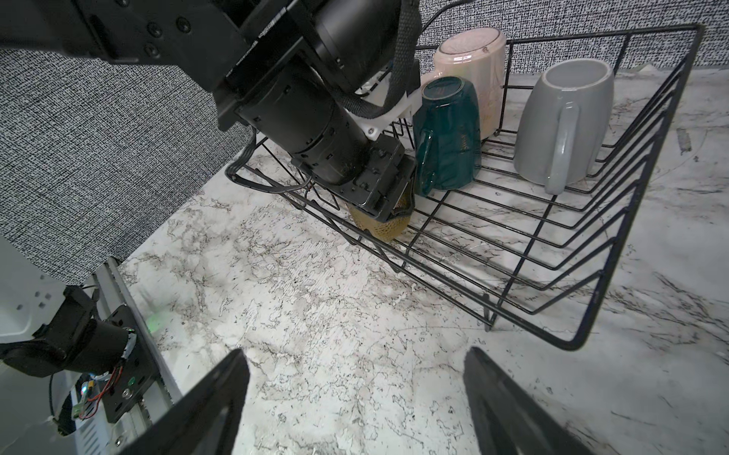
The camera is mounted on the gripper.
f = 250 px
Is the list [the dark teal mug at column 448, row 133, the grey mug at column 561, row 115] already sorted by image x from largest to smallest, with x growing rightward? Answer: no
Horizontally in the camera view, the space between the grey mug at column 561, row 115 and the dark teal mug at column 448, row 133 lies on which side of the grey mug at column 561, row 115, right or left? Answer: left
If I widen the canvas only on the side opposite where the pale pink mug at column 474, row 66 lies relative to the gripper, do I extend the left or right edge? Answer: left
